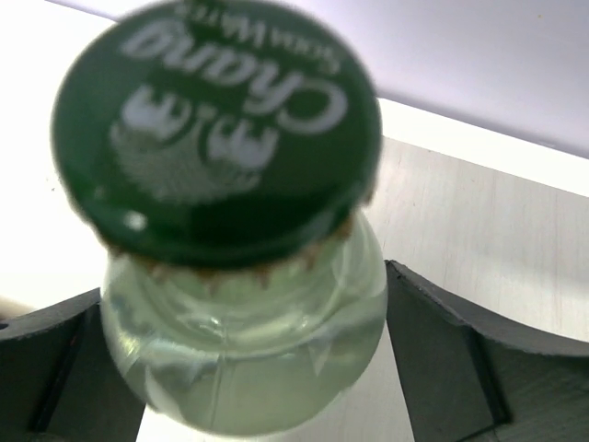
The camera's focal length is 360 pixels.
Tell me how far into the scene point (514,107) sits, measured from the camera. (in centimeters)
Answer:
The z-distance from the camera to point (514,107) is 28.5 centimeters.
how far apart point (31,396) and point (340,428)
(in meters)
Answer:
A string stretched from point (31,396) to point (340,428) would measure 0.134 meters.
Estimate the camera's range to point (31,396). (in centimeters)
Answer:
Measured from the camera, point (31,396) is 6.9 centimeters away.
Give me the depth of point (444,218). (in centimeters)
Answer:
Looking through the camera, point (444,218) is about 21.1 centimeters away.
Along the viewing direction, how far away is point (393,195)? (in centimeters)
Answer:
The z-distance from the camera to point (393,195) is 21.5 centimeters.
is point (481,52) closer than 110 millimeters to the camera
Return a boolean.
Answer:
false
